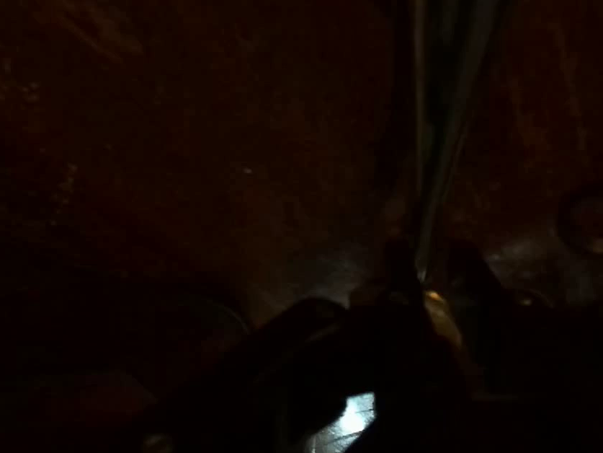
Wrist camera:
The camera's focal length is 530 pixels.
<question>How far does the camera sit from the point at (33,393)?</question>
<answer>~0.251m.</answer>
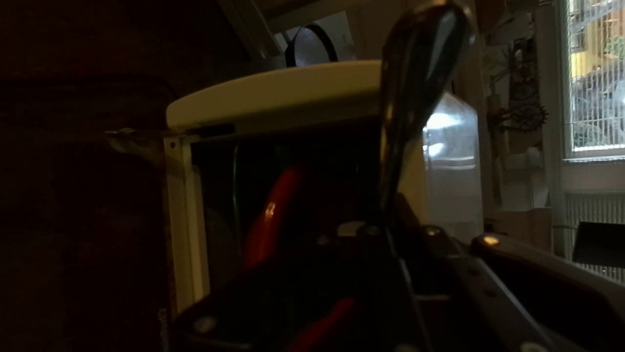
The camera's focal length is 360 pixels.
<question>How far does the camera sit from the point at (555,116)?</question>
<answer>~1.736m.</answer>
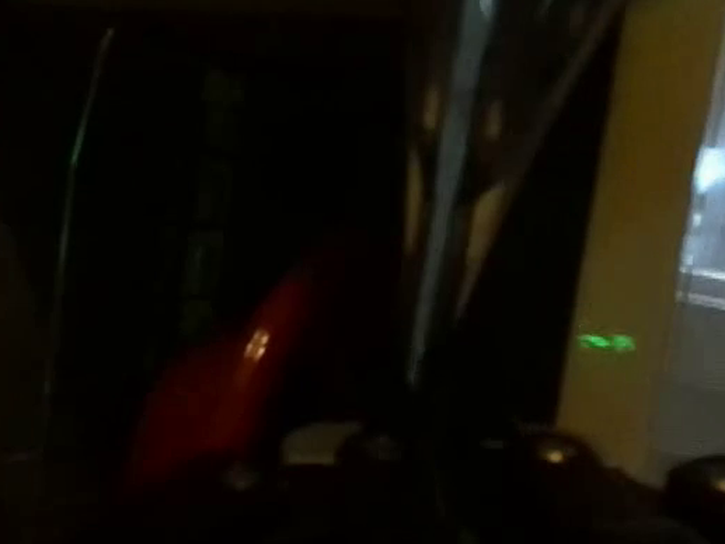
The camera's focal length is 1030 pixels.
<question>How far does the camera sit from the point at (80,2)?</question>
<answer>~0.231m.</answer>
